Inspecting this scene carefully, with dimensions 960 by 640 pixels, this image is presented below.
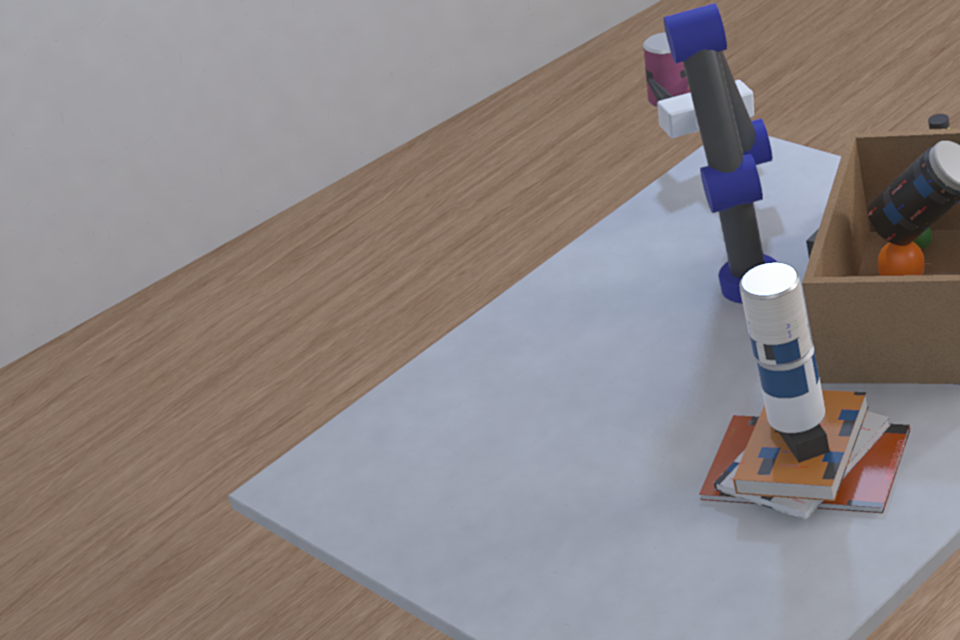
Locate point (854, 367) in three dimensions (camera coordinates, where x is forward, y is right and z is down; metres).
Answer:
(2.750, 0.510, 0.065)

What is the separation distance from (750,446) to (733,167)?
456 millimetres

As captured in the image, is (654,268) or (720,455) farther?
(654,268)

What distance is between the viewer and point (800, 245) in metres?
3.077

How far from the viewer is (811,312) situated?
8.912 ft

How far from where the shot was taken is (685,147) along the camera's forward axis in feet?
16.839

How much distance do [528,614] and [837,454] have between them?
44.5 cm

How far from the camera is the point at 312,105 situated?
5.291 metres

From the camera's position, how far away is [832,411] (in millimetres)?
2655

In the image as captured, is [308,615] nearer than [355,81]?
Yes

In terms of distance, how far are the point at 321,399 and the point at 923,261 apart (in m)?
1.994

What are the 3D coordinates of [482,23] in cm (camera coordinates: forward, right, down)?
(551.2, 0.7, -80.9)

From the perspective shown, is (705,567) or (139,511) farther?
(139,511)

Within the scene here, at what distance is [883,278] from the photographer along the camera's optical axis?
265.7 cm

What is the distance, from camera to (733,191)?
2.883m

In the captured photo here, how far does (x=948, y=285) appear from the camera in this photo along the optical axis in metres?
2.624

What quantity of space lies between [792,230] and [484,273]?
5.959ft
